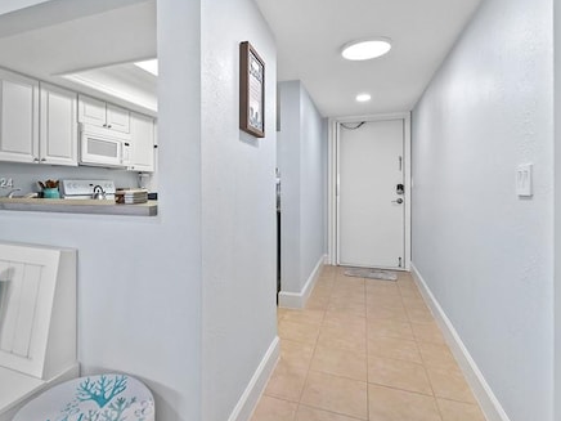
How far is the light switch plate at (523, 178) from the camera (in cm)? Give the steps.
Edge pixels: (523, 163), (524, 198)
True size ≈ 13.2 cm
Size in pixels = √((524 - 523)² + (198 - 163)²) = 35 px
Focal length ≈ 320 px
Depth = focal length · true size / size in pixels = 320 · 13.2 / 35 = 120.7 cm
